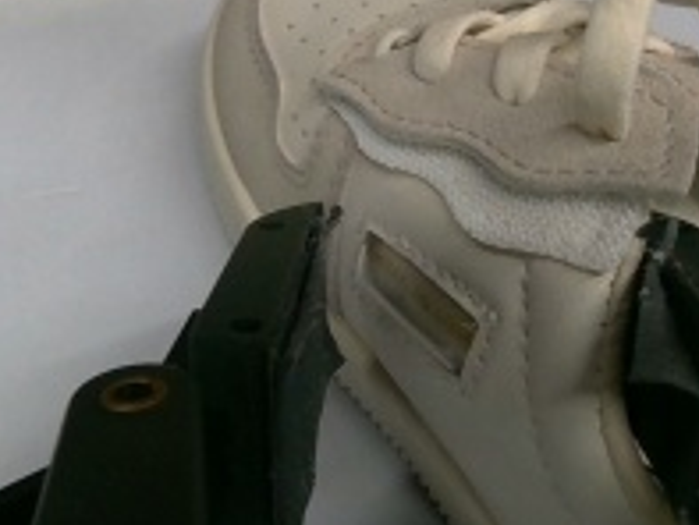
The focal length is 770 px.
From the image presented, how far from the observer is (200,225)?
0.156 m

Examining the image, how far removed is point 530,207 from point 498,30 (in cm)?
2.8

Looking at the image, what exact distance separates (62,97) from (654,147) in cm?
12.9

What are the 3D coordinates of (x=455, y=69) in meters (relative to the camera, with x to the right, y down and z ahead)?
(0.014, -0.025, 0.097)

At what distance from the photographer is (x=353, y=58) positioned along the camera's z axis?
112 mm

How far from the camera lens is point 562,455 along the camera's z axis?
0.083 m

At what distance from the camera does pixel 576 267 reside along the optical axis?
8.3cm

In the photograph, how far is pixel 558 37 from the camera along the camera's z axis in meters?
0.095

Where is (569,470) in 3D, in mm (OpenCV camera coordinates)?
(24, 22, 82)

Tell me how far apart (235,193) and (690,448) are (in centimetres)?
8.3

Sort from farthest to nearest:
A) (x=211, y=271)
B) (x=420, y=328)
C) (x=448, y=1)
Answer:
(x=211, y=271)
(x=448, y=1)
(x=420, y=328)

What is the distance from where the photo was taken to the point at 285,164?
12.1 centimetres

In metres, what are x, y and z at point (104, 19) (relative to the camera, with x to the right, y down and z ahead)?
(-0.056, -0.057, 0.181)

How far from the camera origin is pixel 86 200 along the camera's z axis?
0.156m

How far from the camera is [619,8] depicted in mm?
84

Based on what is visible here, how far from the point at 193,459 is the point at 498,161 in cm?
4.7

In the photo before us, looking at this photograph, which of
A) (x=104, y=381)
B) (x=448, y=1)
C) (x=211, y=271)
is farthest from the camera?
(x=211, y=271)

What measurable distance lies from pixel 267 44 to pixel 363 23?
1.6 cm

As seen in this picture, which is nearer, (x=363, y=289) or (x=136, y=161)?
(x=363, y=289)

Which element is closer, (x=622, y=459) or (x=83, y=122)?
(x=622, y=459)

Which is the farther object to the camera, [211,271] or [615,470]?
[211,271]

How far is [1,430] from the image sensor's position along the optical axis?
132 mm
